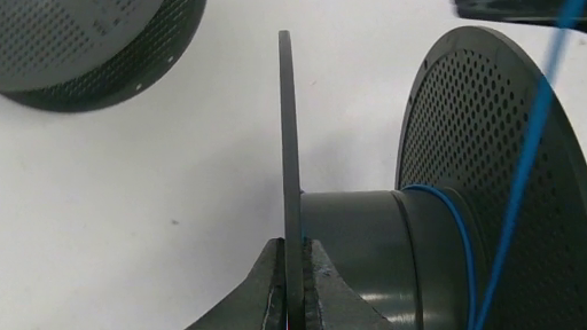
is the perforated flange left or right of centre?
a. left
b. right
b
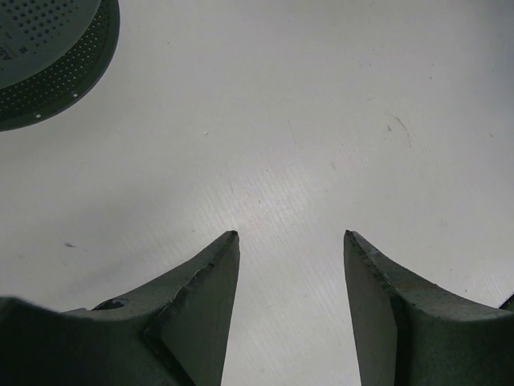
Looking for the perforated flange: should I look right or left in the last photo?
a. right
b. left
b
